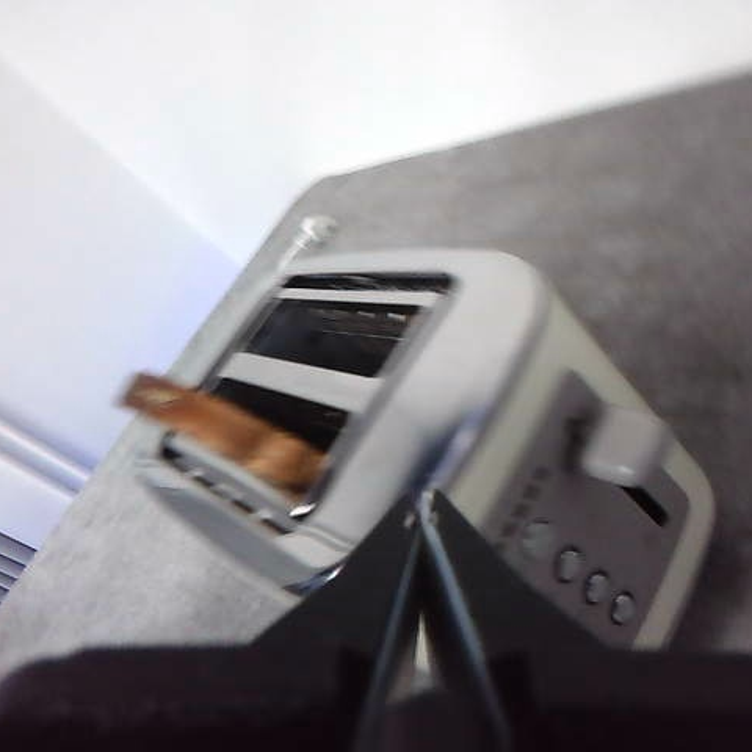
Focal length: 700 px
Prompt: Going 0.06m along the direction the fingers point: short of the grey lever at 622,447 still? Write 1 for yes and 0 for no.
Response: 1

Prompt: Tell me which way, left or right, the TCP should go for the grey lever at 622,447.
Response: Right.

